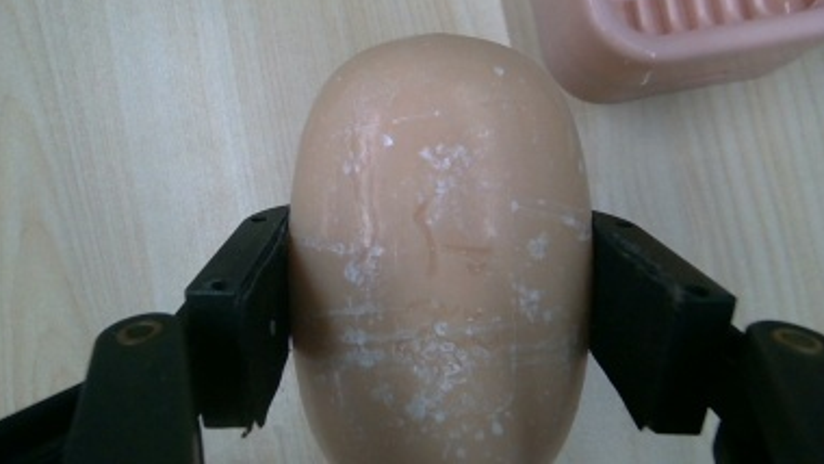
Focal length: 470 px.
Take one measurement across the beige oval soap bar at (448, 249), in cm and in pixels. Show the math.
Physical size ≈ 5.2 cm
Edges: (291, 249), (590, 249)
Size in the image = 590 − 291 = 299 px
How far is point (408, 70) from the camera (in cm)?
7.8
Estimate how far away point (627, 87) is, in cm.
14.1
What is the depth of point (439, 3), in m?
0.160
